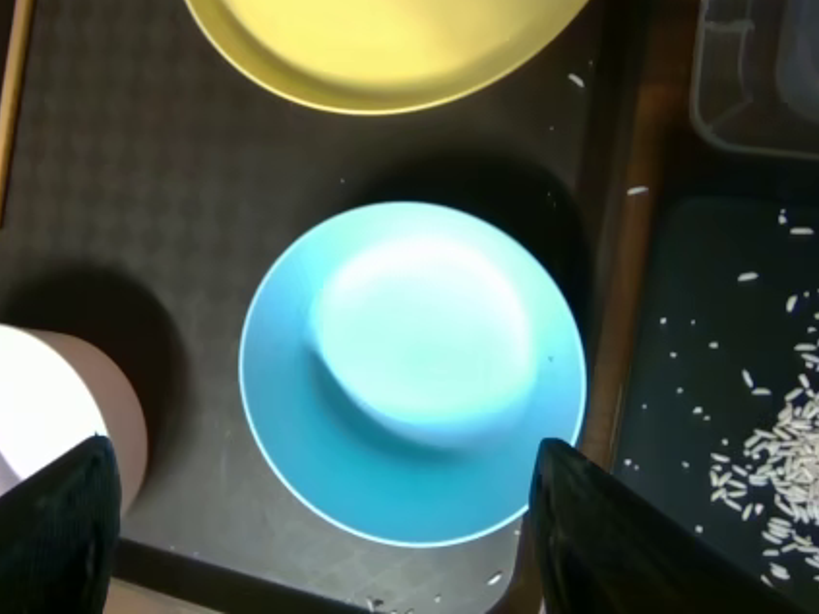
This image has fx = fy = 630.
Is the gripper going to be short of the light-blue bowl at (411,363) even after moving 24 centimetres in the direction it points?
no
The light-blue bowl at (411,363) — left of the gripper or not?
no
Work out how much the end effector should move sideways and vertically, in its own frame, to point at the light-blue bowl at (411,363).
right 3.8 centimetres and down 7.5 centimetres
